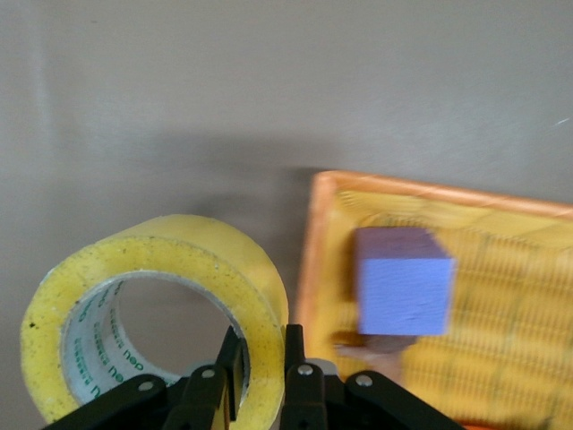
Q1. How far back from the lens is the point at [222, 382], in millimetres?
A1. about 112 mm

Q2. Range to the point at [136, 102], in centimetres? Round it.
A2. about 31 cm

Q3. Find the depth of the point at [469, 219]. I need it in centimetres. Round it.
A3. about 25 cm

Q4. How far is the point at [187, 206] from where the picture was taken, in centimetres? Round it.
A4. about 32 cm

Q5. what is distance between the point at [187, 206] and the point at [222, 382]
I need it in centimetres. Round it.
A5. about 23 cm

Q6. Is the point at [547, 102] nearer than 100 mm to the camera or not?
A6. no

